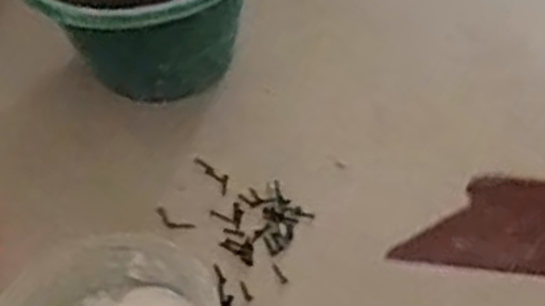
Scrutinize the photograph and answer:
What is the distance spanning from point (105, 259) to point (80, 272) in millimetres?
27

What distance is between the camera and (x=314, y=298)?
869mm

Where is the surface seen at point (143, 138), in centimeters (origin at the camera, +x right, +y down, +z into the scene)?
(-13.9, -1.6, 101.3)

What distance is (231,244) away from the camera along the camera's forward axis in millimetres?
905

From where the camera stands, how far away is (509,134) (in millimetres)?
982

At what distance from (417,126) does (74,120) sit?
38.0cm

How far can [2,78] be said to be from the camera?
1060 millimetres

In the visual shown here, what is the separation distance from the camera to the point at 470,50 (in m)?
1.02

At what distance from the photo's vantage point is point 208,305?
0.84m

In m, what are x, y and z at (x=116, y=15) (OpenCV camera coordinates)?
(-0.143, -0.126, 0.867)

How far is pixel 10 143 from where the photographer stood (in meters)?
1.06

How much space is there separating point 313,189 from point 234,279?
12.6 centimetres

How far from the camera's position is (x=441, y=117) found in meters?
0.98

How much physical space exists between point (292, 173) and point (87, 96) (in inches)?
10.44

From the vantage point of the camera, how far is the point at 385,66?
1012 mm

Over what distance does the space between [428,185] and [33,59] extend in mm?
461

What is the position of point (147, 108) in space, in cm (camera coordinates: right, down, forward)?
(-13.6, -4.8, 102.3)

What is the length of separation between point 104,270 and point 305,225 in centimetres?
19.7
